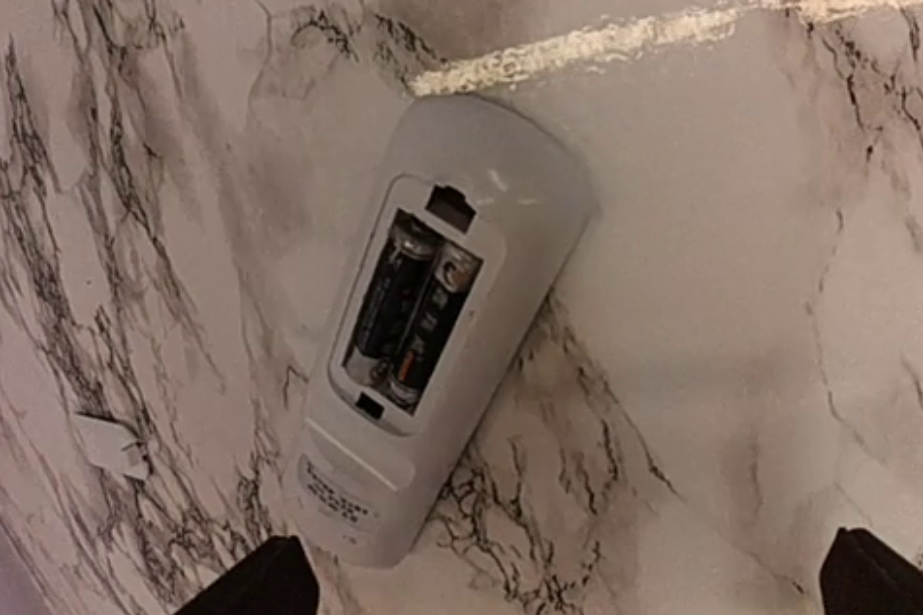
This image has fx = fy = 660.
the battery @ x=439, y=311 sideways correction = 0.027 metres left
forward gripper travel left to the battery @ x=439, y=311 = 0.054 metres
